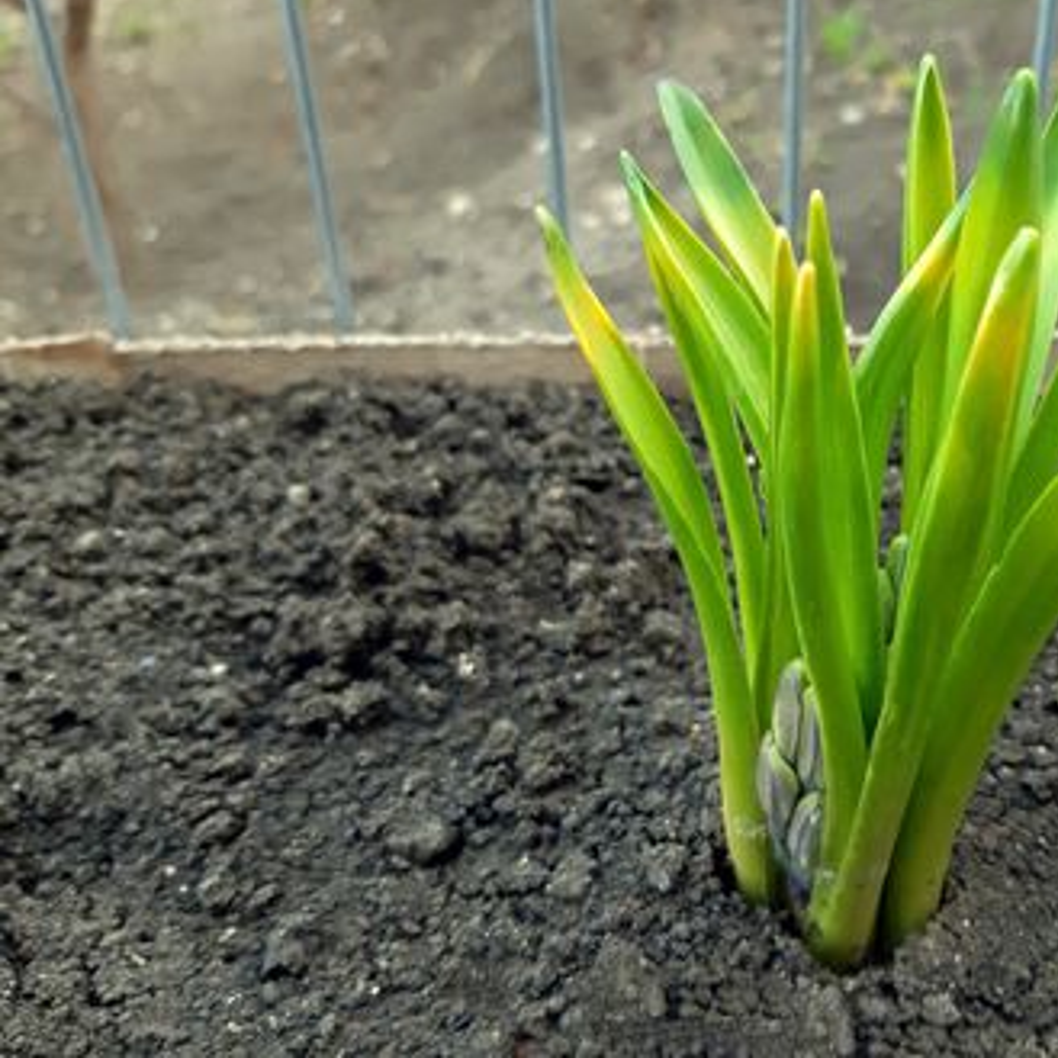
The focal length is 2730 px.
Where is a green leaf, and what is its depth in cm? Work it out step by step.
Position in the image: (934, 590)
Opposite edges: (837, 956), (1030, 229)
Size in pixels = √((1030 - 837)² + (956 - 229)²) = 752 px
Physical size ≈ 12.8 cm
Distance from the camera = focal length × physical size / size in pixels = 2730 × 12.8 / 752 = 46.5 cm
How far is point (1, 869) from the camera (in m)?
0.597
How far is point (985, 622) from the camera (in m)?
0.480
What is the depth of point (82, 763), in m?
0.617
